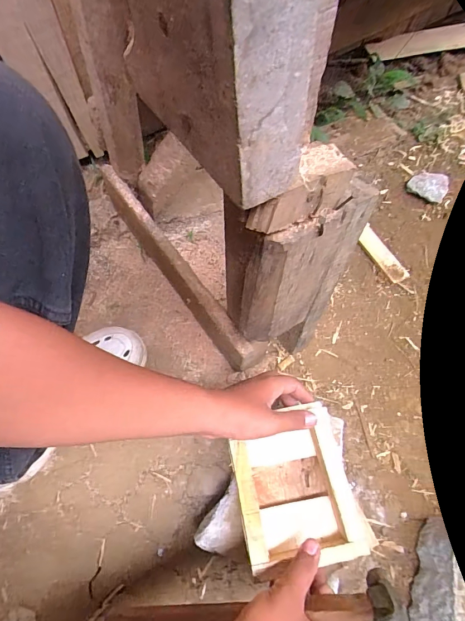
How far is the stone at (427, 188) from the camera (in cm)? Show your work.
Edge pixels: (405, 188), (448, 188)
Physical span ≈ 9.1 cm
Span in pixels = 448 − 405 = 43 px
Focal length ≈ 370 px
Depth = focal length × physical span ÷ span in pixels = 370 × 9.1 ÷ 43 = 78.3 cm
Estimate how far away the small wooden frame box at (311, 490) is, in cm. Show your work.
Edge pixels: (284, 408), (321, 567)
Physical span ≈ 18.6 cm
Span in pixels = √((321 − 284)² + (567 − 408)²) = 163 px
Depth = focal length × physical span ÷ span in pixels = 370 × 18.6 ÷ 163 = 42.2 cm
